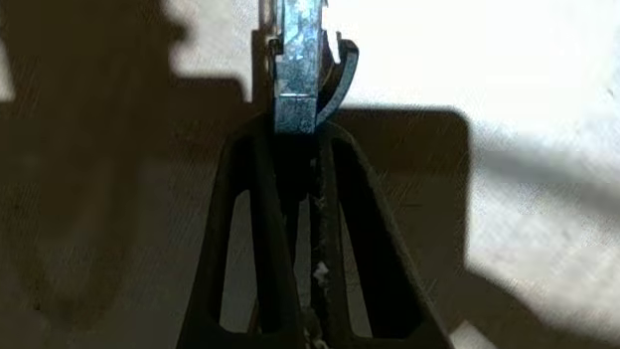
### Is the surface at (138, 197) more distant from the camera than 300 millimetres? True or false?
false

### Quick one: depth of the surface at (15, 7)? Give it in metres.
0.112 metres

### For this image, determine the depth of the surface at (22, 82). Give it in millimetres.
117 millimetres

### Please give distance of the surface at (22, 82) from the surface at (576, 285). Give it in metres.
0.118 metres

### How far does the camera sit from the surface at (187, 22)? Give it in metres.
0.116 metres

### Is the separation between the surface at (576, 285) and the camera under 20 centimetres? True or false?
true

